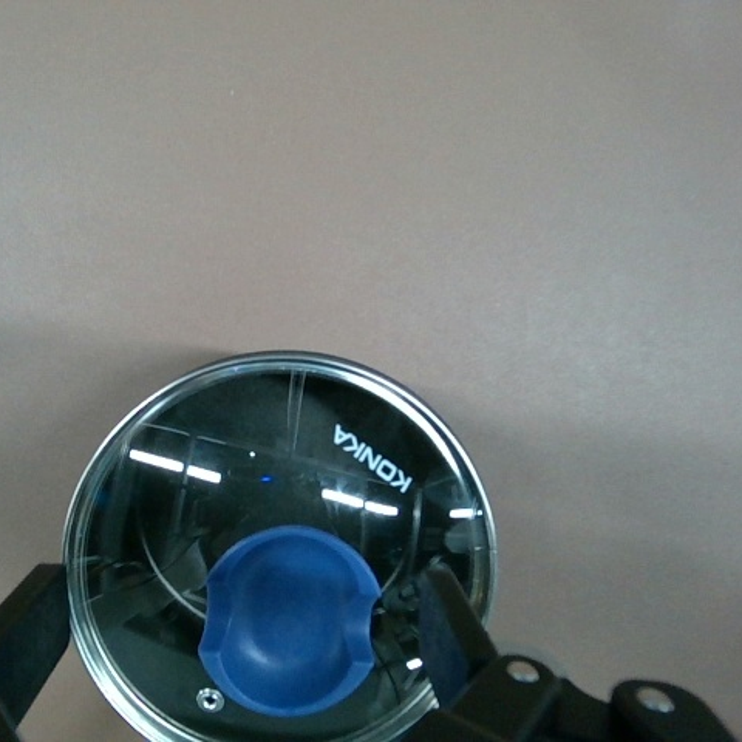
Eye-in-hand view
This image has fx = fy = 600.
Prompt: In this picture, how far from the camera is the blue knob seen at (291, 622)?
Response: Approximately 18.8 centimeters

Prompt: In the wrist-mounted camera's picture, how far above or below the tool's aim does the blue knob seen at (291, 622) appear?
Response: Down 1.7 centimeters

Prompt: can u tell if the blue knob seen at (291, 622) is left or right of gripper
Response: Right

